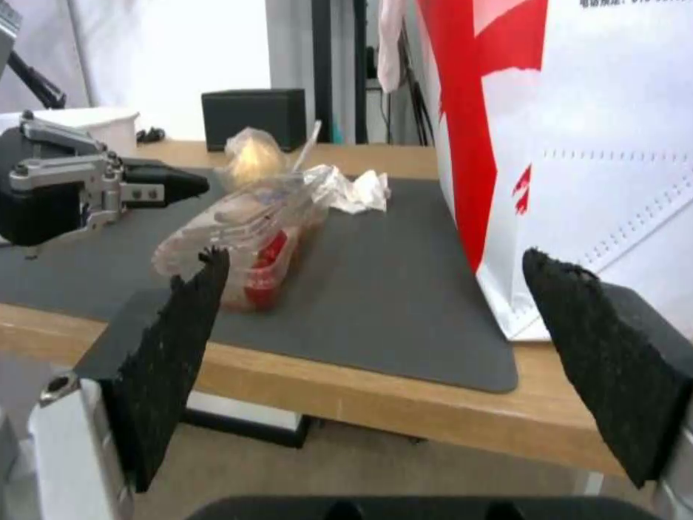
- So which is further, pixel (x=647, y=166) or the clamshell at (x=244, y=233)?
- the clamshell at (x=244, y=233)
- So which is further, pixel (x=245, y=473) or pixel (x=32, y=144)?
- pixel (x=245, y=473)
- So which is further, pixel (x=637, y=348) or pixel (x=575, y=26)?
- pixel (x=575, y=26)
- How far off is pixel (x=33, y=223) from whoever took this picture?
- 20.4cm
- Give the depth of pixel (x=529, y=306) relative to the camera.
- 24.1cm
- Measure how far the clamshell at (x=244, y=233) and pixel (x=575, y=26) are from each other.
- 24.6cm
